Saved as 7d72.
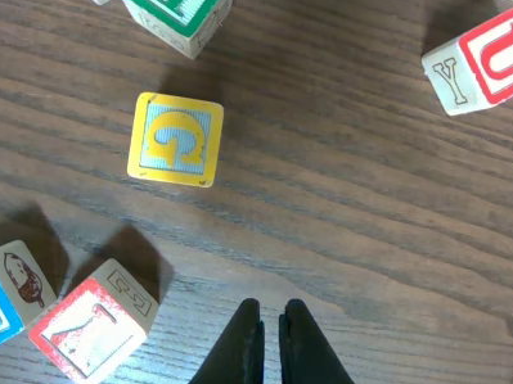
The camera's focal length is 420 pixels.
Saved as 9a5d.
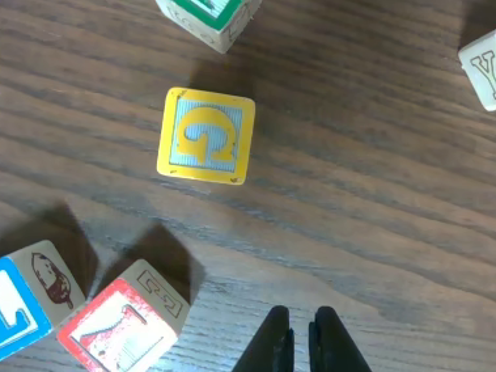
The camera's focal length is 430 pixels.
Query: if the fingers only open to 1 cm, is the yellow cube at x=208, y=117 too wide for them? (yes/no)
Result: Yes
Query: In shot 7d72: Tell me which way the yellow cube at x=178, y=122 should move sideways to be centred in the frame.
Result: right
